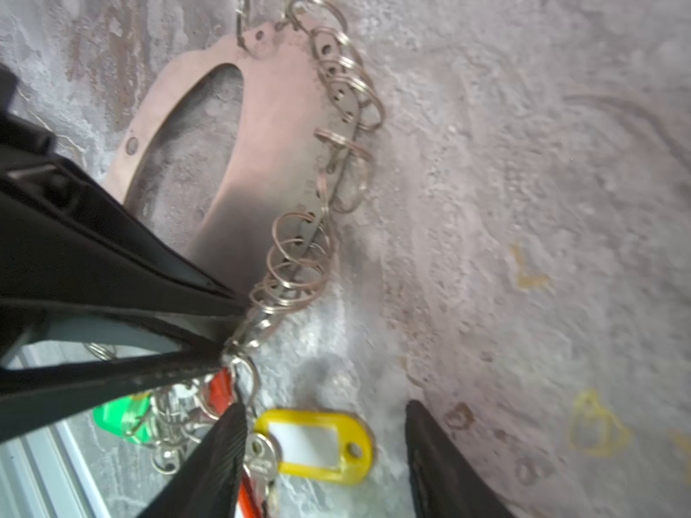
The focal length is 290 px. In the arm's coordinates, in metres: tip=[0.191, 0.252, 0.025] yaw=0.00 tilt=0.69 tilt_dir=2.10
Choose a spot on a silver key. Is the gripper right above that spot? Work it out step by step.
Silver key: at (263, 453)
Where the gripper would land: (335, 401)
Offset right in the picture ≈ -0.031 m
Offset up in the picture ≈ -0.023 m
Picture right, in the arm's axes = (cos(yaw), sin(yaw)) = (cos(0.00), sin(0.00)) = (1.000, 0.000)
Picture up, in the arm's axes = (-sin(yaw), cos(yaw)) = (0.000, 1.000)
Move = offset right × picture right + offset up × picture up = -0.031 × (1.000, 0.000) + (-0.023) × (0.000, 1.000) = (-0.031, -0.023) m
Goal = tip + move = (0.191, 0.252) + (-0.031, -0.023) = (0.160, 0.229) m
Distance to move = √((-0.031)² + (-0.023)²) = 0.039 m
Lined up (within 0.02 m)? 0.039 ≥ 0.02, so no
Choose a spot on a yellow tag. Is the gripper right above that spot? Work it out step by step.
Yellow tag: at (315, 442)
Where the gripper would land: (335, 401)
Offset right in the picture ≈ -0.008 m
Offset up in the picture ≈ -0.015 m
Picture right, in the arm's axes = (cos(yaw), sin(yaw)) = (cos(0.00), sin(0.00)) = (1.000, 0.000)
Picture up, in the arm's axes = (-sin(yaw), cos(yaw)) = (0.000, 1.000)
Move = offset right × picture right + offset up × picture up = -0.008 × (1.000, 0.000) + (-0.015) × (0.000, 1.000) = (-0.008, -0.015) m
Goal = tip + move = (0.191, 0.252) + (-0.008, -0.015) = (0.183, 0.237) m
Distance to move = √((-0.008)² + (-0.015)²) = 0.017 m
Lined up (within 0.02 m)? 0.017 < 0.02, so yes
